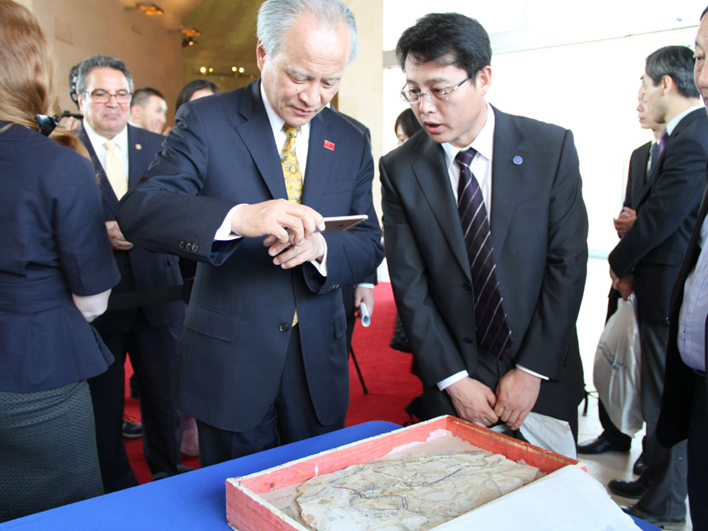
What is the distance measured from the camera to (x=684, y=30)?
19.9ft

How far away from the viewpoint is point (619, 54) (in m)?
6.54

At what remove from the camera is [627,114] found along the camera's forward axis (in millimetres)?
6659

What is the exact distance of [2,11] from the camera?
1.57m

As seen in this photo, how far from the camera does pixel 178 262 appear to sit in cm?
305

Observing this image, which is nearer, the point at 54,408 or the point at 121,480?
the point at 54,408

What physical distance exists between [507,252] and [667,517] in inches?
63.9

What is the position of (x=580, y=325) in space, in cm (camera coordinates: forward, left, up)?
(573, -203, -54)

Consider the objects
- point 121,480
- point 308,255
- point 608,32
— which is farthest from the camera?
point 608,32

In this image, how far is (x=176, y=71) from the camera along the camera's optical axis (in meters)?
11.3

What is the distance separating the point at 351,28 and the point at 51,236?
942mm

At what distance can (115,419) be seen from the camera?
104 inches

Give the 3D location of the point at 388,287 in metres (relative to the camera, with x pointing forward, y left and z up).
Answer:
(8.22, -0.45, -0.28)

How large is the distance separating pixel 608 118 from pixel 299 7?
6034mm

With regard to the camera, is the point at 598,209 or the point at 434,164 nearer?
the point at 434,164

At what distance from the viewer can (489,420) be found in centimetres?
176

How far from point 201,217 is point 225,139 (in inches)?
13.3

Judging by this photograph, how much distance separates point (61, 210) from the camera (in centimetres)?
161

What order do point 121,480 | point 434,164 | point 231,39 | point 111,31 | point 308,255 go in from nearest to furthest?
1. point 308,255
2. point 434,164
3. point 121,480
4. point 111,31
5. point 231,39

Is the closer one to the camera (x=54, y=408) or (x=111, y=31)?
(x=54, y=408)

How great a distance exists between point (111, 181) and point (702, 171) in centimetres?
258

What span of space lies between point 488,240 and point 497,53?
20.7ft

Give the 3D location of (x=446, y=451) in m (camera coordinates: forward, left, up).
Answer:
(1.27, -0.18, -0.37)
